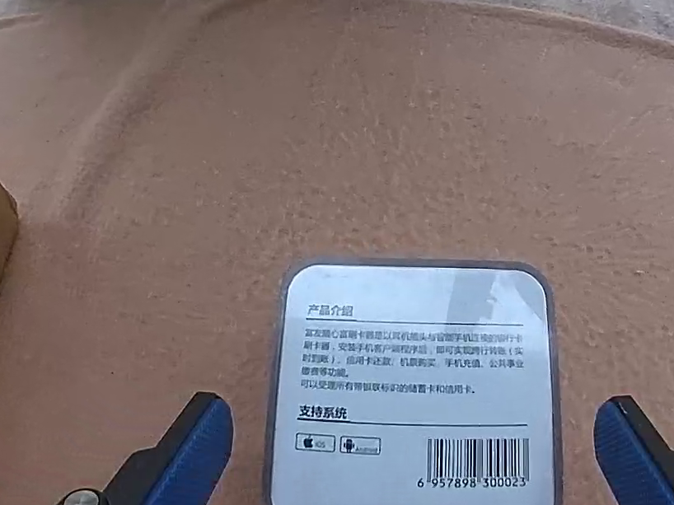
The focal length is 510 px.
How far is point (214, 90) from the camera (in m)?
0.186
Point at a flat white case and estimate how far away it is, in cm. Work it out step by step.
Pixel: (414, 402)
Edges: (271, 398), (559, 404)
Apparent span = sqrt((559 - 271)^2 + (404 - 398)^2) = 288 px
Actual span: about 6.8 cm
Depth = focal length * actual span / apparent span = 510 * 6.8 / 288 = 12.0 cm
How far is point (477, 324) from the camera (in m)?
0.121
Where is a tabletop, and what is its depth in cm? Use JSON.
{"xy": [574, 151], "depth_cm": 17.5}
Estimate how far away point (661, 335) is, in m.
0.146
